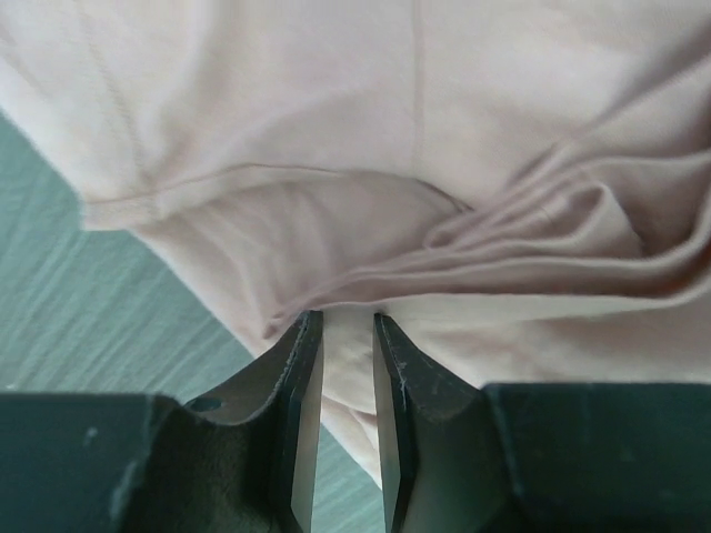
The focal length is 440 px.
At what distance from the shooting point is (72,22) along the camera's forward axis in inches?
5.50

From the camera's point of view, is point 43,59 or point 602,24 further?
point 43,59

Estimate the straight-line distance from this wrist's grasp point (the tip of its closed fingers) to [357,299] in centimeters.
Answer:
0.9

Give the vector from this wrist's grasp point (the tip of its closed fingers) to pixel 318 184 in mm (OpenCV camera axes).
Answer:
(-10, -47, 0)

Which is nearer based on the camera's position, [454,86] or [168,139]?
[454,86]

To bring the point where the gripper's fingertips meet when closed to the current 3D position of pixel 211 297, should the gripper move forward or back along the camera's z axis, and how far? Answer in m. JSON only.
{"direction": "forward", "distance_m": 0.022}

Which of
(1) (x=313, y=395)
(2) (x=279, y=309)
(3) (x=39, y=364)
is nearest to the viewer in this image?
(1) (x=313, y=395)

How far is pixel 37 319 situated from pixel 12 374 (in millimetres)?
43

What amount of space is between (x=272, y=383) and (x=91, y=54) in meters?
0.129

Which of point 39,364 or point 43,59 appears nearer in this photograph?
point 43,59

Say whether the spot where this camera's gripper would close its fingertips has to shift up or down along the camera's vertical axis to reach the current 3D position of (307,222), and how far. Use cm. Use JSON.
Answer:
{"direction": "up", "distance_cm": 3.5}

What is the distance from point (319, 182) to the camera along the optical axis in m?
0.148

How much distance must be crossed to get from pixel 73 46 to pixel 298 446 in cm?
14.7

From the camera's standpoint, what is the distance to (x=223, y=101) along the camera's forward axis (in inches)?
5.43

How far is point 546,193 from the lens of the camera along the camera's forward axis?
0.413ft

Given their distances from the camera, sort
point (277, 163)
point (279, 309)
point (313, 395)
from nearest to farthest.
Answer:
point (313, 395)
point (277, 163)
point (279, 309)

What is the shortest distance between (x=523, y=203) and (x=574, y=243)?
19 mm

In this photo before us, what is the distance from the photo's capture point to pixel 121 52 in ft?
0.461

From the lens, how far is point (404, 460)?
0.063 meters

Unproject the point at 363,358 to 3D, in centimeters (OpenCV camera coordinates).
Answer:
(0.3, 3.4, 16.5)

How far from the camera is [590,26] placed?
4.50 inches

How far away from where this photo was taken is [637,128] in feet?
0.381

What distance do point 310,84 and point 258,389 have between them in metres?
0.091

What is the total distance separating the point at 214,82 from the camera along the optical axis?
5.38 inches

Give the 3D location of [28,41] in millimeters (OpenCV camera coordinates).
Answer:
(-108, -75, 142)

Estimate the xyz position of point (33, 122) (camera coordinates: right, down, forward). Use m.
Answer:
(-0.114, -0.052, 0.152)

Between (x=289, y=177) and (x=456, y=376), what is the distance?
0.086 m
